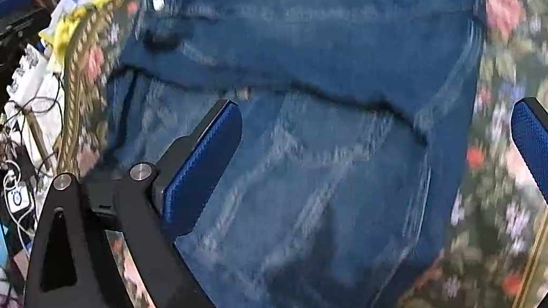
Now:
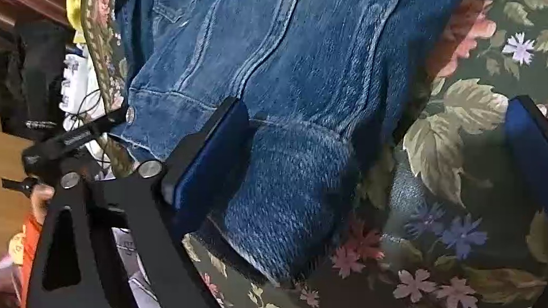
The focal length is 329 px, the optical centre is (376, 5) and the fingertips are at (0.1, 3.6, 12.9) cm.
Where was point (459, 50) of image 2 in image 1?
[417, 284]
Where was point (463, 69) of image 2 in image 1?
[417, 295]
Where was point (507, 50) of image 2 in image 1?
[445, 286]
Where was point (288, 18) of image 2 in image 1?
[308, 233]
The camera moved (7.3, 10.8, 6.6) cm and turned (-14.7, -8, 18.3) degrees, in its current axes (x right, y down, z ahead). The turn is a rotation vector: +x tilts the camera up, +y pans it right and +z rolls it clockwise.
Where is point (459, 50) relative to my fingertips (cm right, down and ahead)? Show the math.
Same point in image 1: (417, 284)
Lens distortion: too large to triangulate
Estimated depth ≈ 13.6 cm
Right of the camera ≈ 3.6 cm
Down from the camera ≈ 1.9 cm
From the fingertips = (right, down, depth) - fingertips = (3.6, 1.9, 13.6) - (0.1, 3.6, 12.9) = (3.5, -1.7, 0.7) cm
Is that point where the fingertips would close? maybe
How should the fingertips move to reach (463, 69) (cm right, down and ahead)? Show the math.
Same point in image 1: (417, 295)
Lens distortion: too large to triangulate
Estimated depth ≈ 13.0 cm
Right of the camera ≈ 3.6 cm
Down from the camera ≈ 2.6 cm
From the fingertips = (right, down, depth) - fingertips = (3.6, 2.6, 13.0) - (0.1, 3.6, 12.9) = (3.5, -1.0, 0.1) cm
Is that point where the fingertips would close? maybe
